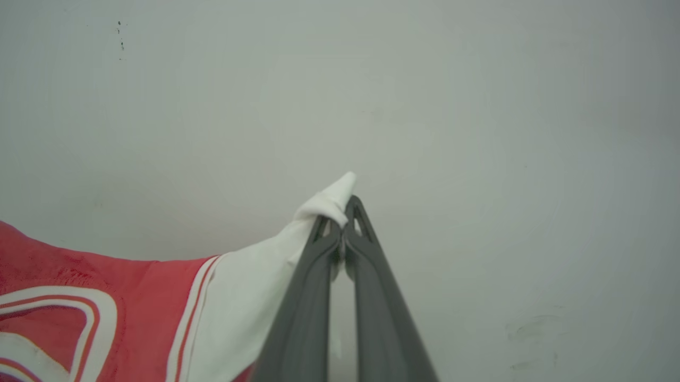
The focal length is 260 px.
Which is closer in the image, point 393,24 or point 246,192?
point 393,24

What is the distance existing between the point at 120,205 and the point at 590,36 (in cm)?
77.6

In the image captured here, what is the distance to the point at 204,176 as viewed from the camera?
436mm

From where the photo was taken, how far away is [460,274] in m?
0.429

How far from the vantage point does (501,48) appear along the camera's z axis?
1.131 feet

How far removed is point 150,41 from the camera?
38.1cm

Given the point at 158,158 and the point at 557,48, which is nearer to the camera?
the point at 557,48

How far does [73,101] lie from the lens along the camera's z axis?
41.1cm

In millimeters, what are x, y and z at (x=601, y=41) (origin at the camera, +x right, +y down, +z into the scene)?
(352, -194, 325)

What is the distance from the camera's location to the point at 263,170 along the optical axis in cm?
42.8

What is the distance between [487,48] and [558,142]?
0.556 ft

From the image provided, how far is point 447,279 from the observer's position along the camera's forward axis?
43.2cm

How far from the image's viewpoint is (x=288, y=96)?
393mm

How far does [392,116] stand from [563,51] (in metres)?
0.240

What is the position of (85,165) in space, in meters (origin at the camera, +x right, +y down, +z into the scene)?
(-0.444, -0.037, 0.437)

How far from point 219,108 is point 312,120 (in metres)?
0.147

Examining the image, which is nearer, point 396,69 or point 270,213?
point 396,69

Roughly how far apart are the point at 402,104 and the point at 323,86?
0.397 feet

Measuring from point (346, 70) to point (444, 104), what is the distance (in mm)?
152

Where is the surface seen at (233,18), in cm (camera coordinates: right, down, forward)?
(-15.2, -24.4, 36.9)

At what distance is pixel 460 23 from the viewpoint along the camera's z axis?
13.52 inches
